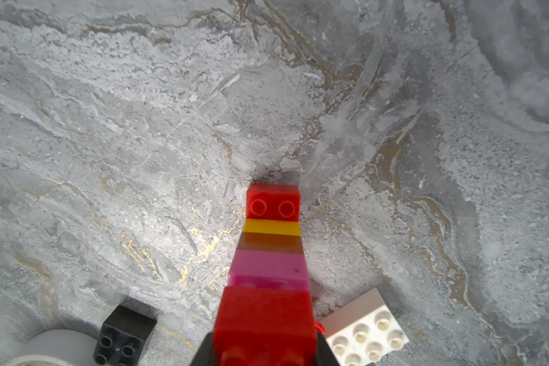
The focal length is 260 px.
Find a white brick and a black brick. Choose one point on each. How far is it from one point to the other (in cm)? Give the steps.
White brick: pixel (364, 338), depth: about 16.7 cm
Black brick: pixel (124, 336), depth: about 17.6 cm
Gap across the image: about 15.9 cm
Depth gap = 17.6 - 16.7 = 0.9 cm
Distance = sqrt(gap across the image^2 + depth gap^2) = sqrt(15.9^2 + 0.9^2) = 15.9 cm
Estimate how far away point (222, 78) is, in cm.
14.8
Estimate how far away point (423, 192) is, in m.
0.160
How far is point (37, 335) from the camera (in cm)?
19.6
